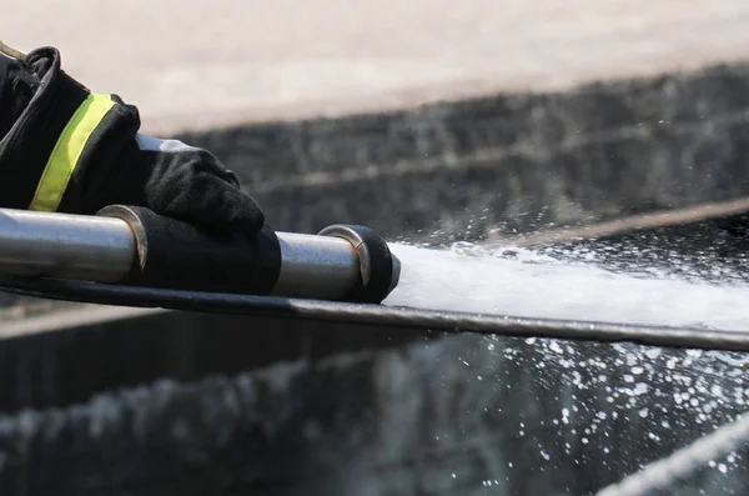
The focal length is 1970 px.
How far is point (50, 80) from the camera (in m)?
1.738
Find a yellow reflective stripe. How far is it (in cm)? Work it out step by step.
Position in the image: (69, 151)
Edge pixels: (38, 209), (100, 95)
Size in the image = sqrt((100 - 38)^2 + (209 - 95)^2) = 130 px
Real size ≈ 11.4 cm
Depth = focal length * real size / size in the image = 1970 * 11.4 / 130 = 172.8 cm
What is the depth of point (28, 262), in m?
1.640
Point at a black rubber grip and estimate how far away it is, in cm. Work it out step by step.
Position in the image: (197, 255)
Edge pixels: (97, 214), (279, 272)
Size in the image = sqrt((279 - 97)^2 + (272 - 214)^2) = 191 px
Real size ≈ 16.7 cm
Depth = focal length * real size / size in the image = 1970 * 16.7 / 191 = 172.2 cm
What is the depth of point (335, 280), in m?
1.794
